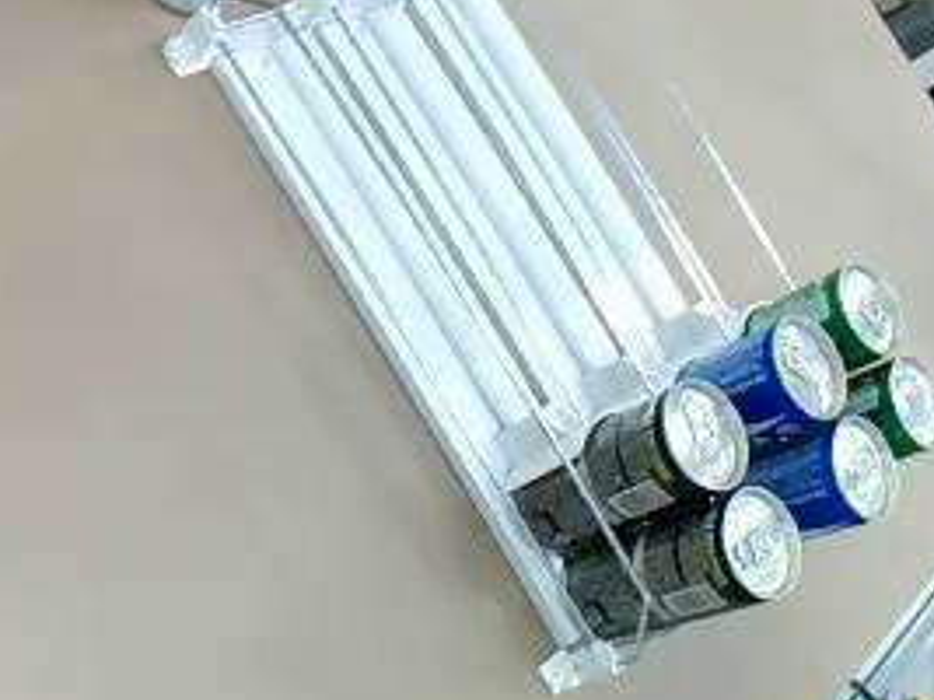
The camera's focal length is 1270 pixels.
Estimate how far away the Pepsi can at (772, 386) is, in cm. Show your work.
Real size ≈ 5.3 cm
Opposite edges: (746, 334), (796, 434)
Apparent size = √((796 − 746)² + (434 − 334)²) = 112 px
Depth = focal length × real size / apparent size = 1270 × 5.3 / 112 = 60.1 cm
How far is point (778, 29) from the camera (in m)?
0.90
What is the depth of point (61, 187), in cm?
55.2
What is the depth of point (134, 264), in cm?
56.2
